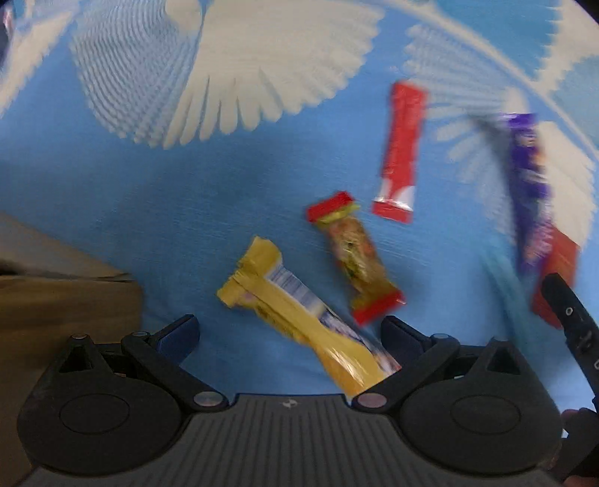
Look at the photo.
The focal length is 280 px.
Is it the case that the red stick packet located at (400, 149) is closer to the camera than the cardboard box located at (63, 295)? no
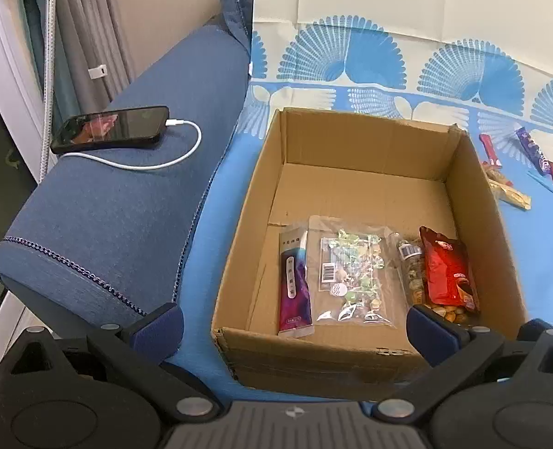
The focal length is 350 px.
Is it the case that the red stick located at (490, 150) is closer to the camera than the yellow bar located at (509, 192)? no
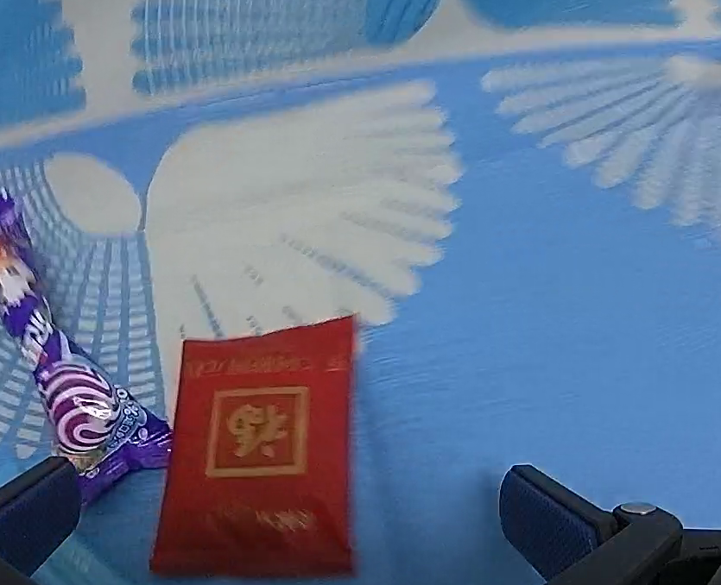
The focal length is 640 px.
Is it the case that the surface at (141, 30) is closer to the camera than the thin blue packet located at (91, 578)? no
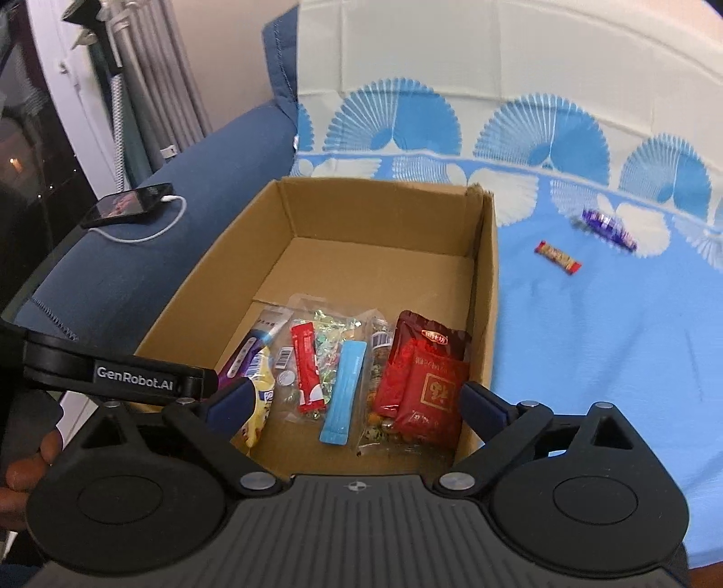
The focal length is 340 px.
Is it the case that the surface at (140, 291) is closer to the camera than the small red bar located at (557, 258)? yes
